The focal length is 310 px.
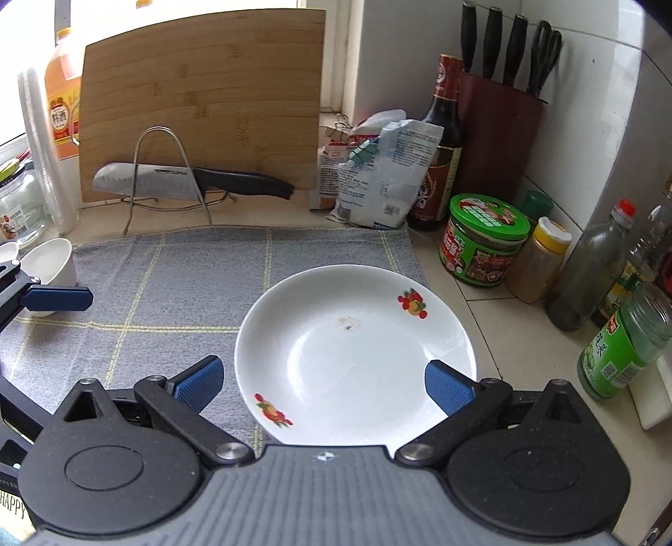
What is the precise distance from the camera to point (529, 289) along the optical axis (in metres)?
0.321

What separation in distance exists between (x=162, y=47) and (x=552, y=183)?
1.795 feet

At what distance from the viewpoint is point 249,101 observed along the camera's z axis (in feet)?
1.074

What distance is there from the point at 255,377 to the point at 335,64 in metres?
0.502

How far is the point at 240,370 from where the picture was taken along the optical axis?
206mm

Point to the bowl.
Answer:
(53, 265)

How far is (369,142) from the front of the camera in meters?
0.345

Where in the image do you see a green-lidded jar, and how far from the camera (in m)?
(483, 240), 0.304 m

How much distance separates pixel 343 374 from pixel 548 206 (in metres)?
0.317

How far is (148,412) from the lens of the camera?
3.02 inches

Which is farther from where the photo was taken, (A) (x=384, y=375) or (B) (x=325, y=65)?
(B) (x=325, y=65)

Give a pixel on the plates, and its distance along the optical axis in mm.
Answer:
(357, 357), 251 mm

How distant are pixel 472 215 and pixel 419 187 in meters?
0.079

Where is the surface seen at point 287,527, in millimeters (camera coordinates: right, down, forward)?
(-6, 35, 36)

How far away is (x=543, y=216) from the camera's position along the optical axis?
12.26 inches

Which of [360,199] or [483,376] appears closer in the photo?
[483,376]

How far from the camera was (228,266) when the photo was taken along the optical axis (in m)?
0.347

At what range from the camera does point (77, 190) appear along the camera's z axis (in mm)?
412

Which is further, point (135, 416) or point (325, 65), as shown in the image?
point (325, 65)

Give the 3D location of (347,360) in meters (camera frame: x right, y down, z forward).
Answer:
(0.018, 0.058, 0.249)
